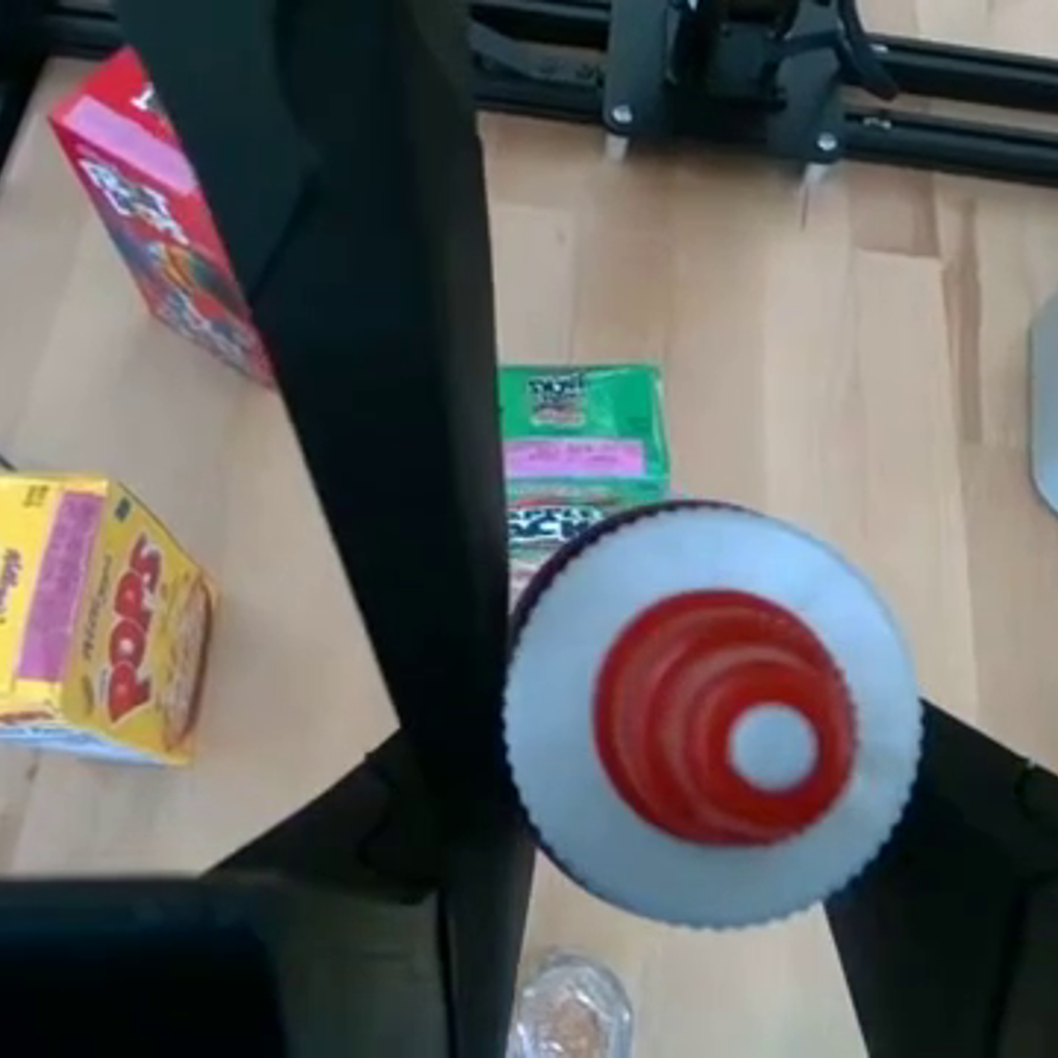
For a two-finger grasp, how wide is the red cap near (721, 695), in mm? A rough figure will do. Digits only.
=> 15
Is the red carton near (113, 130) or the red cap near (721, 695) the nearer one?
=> red cap
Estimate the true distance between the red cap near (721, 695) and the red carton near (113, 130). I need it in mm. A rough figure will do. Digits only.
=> 349
